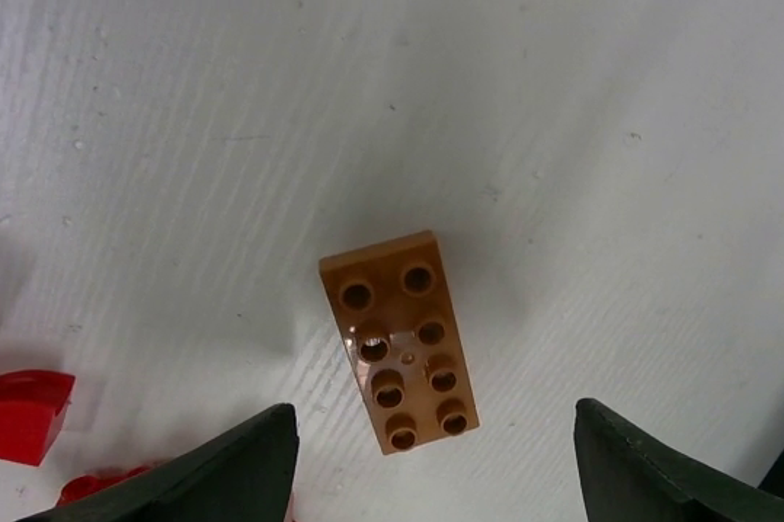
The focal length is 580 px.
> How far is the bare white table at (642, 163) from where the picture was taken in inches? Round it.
6 inches
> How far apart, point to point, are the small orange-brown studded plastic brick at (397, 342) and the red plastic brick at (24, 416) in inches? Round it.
4 inches
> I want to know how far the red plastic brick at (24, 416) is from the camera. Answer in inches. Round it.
6 inches
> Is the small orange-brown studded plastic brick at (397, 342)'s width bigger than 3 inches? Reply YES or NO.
NO
